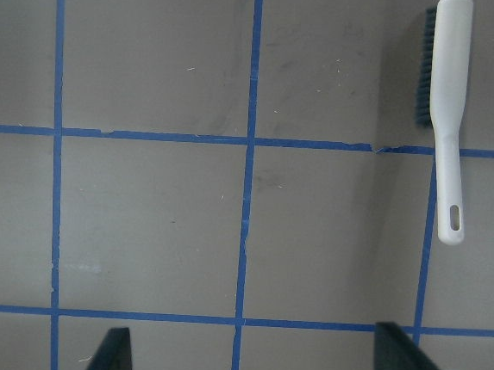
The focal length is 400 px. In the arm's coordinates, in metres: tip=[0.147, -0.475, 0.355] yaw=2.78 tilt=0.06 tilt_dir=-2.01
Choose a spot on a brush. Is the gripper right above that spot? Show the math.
Brush: pixel (440, 94)
Where the gripper would land: (230, 223)
Offset right in the picture ~ 0.237 m
Offset up in the picture ~ 0.148 m
Picture right, in the arm's axes = (cos(yaw), sin(yaw)) = (cos(2.78), sin(2.78)) = (-0.935, 0.354)
Picture up, in the arm's axes = (-sin(yaw), cos(yaw)) = (-0.354, -0.935)
Move = offset right * picture right + offset up * picture up = 0.237 * (-0.935, 0.354) + 0.148 * (-0.354, -0.935) = (-0.274, -0.054) m
Goal = tip + move = (0.147, -0.475) + (-0.274, -0.054) = (-0.127, -0.529) m
Length of the move = sqrt((-0.274)**2 + (-0.054)**2) = 0.279 m
Lined up (within 0.02 m)? 0.279 >= 0.02, so no
